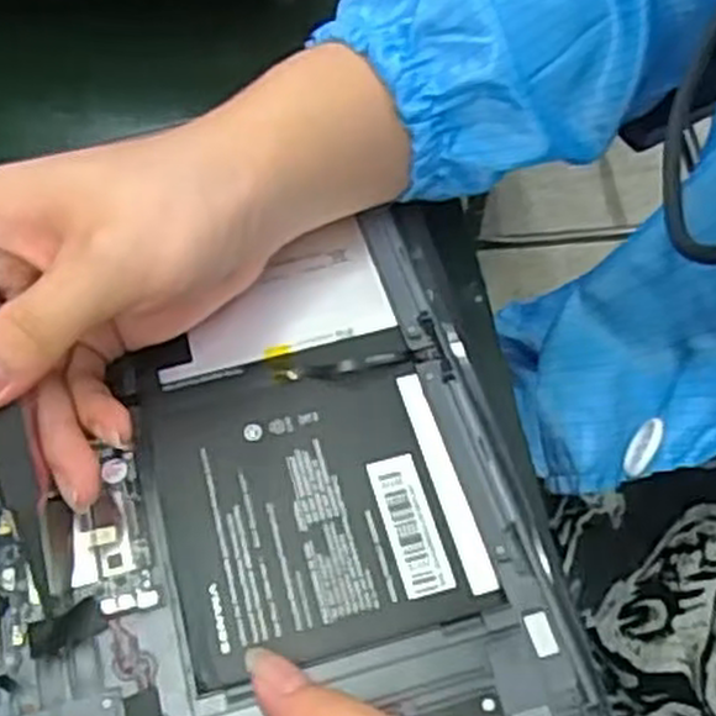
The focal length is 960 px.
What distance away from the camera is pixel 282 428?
0.31 m

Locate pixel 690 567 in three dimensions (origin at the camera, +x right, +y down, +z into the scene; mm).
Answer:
(106, 67, 322)

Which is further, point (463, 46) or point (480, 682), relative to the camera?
point (463, 46)

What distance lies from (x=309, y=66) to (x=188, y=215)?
0.243 ft

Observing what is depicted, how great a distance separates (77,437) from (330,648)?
9.4cm

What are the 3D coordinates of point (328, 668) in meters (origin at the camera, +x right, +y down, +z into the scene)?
(-0.009, 0.086, 0.275)

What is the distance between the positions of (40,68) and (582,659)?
1.119ft

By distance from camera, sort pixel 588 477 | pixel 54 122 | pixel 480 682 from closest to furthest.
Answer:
pixel 480 682 → pixel 588 477 → pixel 54 122

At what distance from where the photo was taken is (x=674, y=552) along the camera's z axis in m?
0.34

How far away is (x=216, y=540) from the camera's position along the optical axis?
29.2 cm

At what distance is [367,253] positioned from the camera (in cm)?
34.4

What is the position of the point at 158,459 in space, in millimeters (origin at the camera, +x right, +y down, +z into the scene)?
(-64, 32, 307)

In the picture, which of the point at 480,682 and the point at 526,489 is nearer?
the point at 480,682

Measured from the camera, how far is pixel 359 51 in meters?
0.31

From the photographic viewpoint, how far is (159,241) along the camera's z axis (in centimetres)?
26.3

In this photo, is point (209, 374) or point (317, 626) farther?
point (209, 374)

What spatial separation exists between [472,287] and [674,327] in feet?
0.26

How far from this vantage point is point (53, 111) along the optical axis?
1.391ft

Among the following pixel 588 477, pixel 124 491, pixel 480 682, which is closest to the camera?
pixel 480 682

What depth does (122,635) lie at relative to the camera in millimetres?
279

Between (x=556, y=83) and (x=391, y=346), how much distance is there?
0.11 m

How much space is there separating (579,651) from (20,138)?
0.31 meters

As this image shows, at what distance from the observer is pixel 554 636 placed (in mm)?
280
